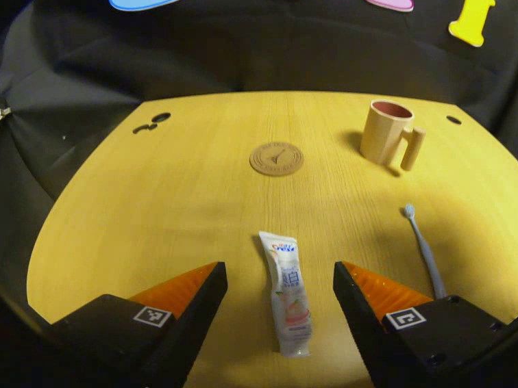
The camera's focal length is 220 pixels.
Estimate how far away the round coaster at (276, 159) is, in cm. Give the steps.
Physical span: about 9.4 cm
Edge pixels: (249, 159), (303, 159)
Apparent span = 303 - 249 = 54 px
Depth = focal length * physical span / apparent span = 220 * 9.4 / 54 = 38.3 cm
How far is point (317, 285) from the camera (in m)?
0.212
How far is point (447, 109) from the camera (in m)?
0.583
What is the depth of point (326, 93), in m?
0.577
